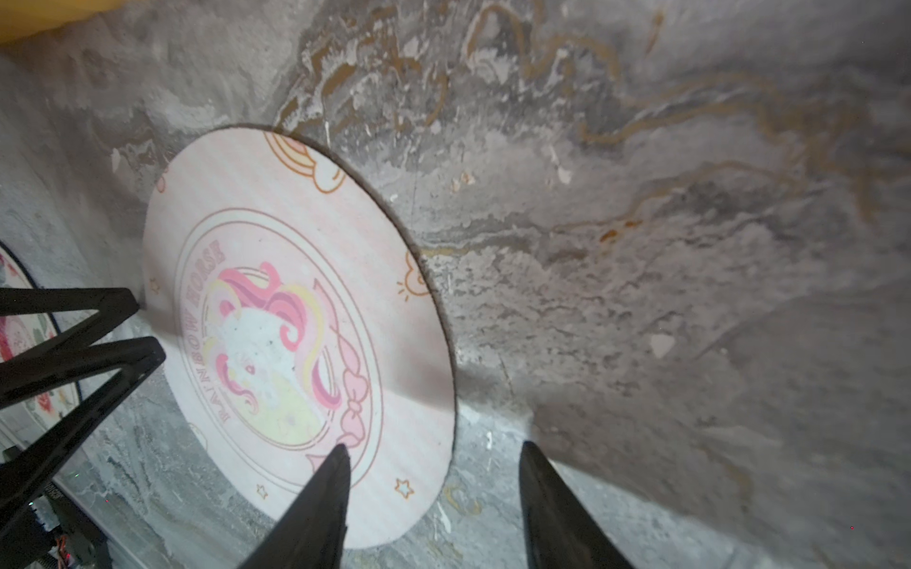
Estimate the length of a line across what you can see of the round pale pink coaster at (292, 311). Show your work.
Actual span ≈ 17.8 cm
Edges: (205, 136), (393, 539)
Apparent span = sqrt((393 - 205)^2 + (539 - 136)^2) = 445 px
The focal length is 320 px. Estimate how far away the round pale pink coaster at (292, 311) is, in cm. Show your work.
Distance from the camera = focal length * actual span / apparent span = 320 * 17.8 / 445 = 12.8 cm
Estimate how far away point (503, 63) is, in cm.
8.0
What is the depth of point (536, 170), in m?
0.08
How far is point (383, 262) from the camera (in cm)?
10.9
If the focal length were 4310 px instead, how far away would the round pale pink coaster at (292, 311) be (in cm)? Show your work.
Distance from the camera = focal length * actual span / apparent span = 4310 * 17.8 / 445 = 172.4 cm
